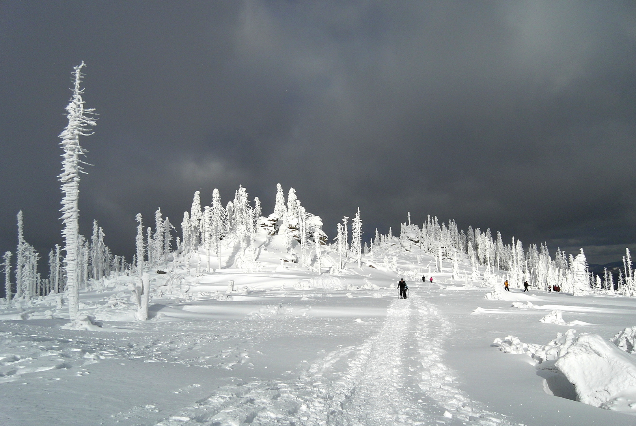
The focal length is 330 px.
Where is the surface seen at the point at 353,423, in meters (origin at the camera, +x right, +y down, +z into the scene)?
(0.54, 3.17, 4.91)

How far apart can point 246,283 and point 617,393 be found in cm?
4984

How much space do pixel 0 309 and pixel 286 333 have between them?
3913 cm

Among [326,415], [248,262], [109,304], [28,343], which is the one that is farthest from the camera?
[248,262]

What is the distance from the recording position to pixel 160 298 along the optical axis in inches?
1375

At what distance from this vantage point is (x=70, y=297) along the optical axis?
52.7 feet

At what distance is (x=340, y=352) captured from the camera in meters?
9.98

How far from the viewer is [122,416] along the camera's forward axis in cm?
434

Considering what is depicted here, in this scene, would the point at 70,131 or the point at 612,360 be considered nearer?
the point at 612,360

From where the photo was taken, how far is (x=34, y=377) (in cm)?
555

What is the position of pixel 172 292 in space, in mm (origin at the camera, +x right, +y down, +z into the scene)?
(-19328, 10578, 43188)

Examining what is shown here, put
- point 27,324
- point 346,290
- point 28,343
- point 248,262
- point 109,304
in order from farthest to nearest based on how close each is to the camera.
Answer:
point 248,262 > point 346,290 > point 109,304 > point 27,324 > point 28,343

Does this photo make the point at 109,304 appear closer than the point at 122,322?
No

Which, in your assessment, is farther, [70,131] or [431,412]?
[70,131]

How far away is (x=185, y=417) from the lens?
14.9ft

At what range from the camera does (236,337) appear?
1239cm

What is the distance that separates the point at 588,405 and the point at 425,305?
19.3 m

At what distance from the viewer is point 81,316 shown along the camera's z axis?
46.0 feet

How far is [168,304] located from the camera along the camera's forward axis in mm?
25312

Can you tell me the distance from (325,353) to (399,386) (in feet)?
11.6

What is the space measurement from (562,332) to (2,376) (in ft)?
51.8

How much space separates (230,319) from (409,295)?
21.1m

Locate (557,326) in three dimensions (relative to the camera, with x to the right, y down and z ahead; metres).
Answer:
(9.77, 4.65, 13.31)
